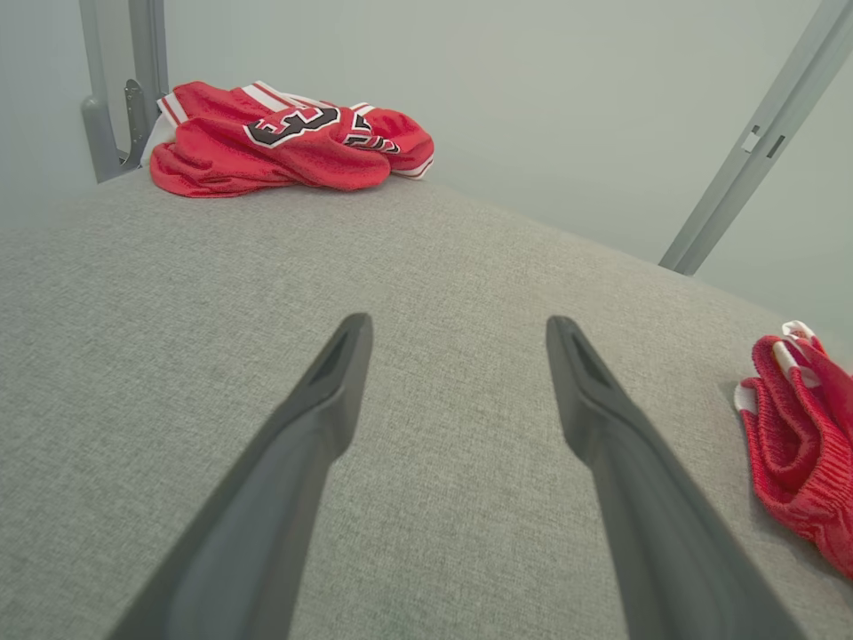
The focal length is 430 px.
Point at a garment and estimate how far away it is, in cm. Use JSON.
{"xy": [262, 139], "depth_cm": 33.8}
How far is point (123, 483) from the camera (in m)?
0.17
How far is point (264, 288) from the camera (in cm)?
26.4
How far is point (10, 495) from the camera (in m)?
0.15
